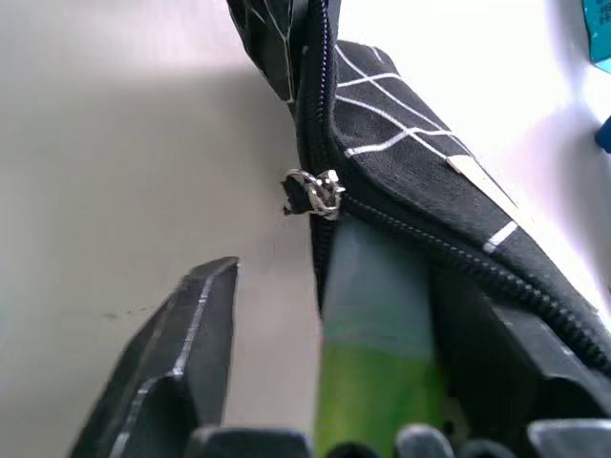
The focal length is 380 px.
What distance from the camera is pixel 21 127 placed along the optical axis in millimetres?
114

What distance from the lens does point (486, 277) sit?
73 millimetres

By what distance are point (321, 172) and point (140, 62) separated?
0.294 ft

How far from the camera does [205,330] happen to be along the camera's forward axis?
0.231ft

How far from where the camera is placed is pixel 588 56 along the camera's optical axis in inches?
14.55

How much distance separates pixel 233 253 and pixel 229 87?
0.07 meters

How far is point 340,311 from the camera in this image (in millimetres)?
87

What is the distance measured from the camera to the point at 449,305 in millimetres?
81

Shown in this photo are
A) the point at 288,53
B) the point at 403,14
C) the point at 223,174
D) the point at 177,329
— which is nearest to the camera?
the point at 177,329

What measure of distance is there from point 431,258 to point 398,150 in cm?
3.3

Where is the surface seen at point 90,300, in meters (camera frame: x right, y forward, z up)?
(-0.066, 0.116, -0.022)

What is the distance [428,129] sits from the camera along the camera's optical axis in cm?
12.0

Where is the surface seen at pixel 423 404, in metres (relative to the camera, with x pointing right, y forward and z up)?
(0.025, 0.076, -0.036)

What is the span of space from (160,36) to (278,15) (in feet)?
0.22

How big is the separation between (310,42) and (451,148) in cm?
5.2

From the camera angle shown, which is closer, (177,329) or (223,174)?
(177,329)

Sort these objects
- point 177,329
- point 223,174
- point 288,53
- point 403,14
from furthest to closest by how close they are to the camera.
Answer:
point 403,14 > point 223,174 > point 288,53 > point 177,329

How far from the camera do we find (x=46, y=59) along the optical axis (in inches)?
4.75

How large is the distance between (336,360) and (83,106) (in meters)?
0.12

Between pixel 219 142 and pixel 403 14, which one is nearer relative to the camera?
pixel 219 142

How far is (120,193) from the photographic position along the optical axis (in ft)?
0.41

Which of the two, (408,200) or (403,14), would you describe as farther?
(403,14)

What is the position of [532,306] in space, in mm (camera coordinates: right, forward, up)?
(43, 70, -15)
